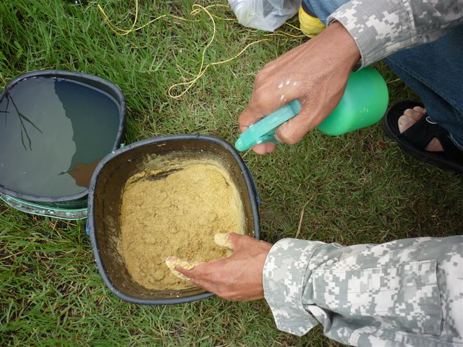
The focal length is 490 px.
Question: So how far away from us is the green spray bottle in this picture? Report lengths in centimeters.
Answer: 71.2

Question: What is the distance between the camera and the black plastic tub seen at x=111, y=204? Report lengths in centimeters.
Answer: 89.9

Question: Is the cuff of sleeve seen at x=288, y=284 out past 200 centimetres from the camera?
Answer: No

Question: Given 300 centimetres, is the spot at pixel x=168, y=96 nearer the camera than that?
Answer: Yes

